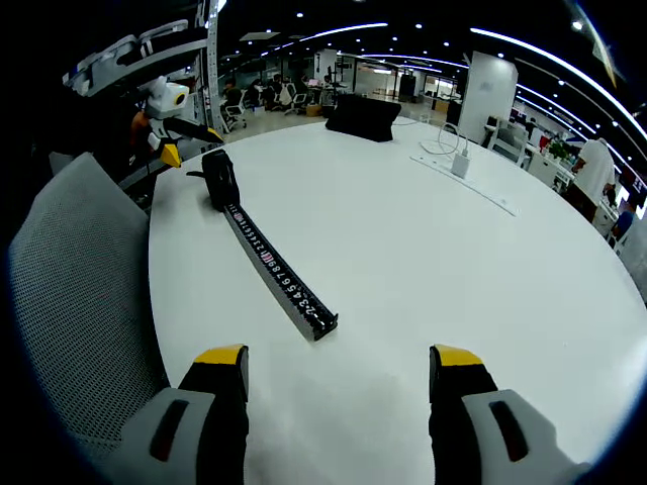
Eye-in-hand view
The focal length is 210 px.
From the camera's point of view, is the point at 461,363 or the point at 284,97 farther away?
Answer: point at 284,97
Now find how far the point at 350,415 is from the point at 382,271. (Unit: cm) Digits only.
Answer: 14.9
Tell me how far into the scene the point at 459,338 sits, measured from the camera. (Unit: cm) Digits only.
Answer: 16.6
